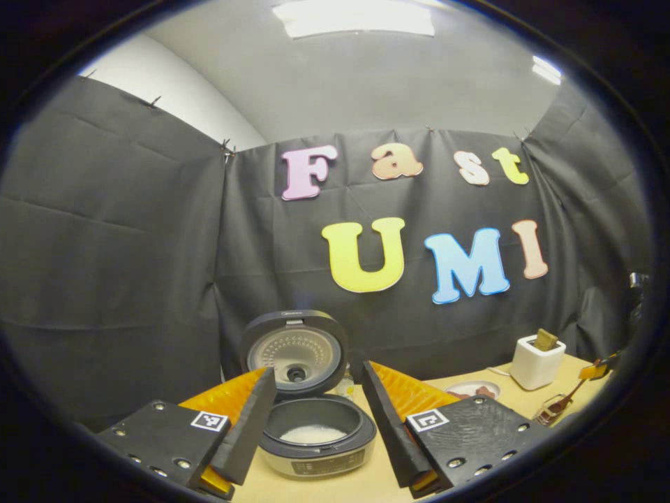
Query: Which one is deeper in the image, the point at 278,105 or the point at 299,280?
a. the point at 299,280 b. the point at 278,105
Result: b
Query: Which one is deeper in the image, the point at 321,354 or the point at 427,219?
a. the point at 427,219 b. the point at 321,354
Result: a
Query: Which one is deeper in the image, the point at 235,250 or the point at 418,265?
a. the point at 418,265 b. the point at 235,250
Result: b
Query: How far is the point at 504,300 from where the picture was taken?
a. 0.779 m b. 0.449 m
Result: a
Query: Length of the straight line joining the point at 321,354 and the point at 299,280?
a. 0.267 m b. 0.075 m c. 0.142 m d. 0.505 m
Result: d
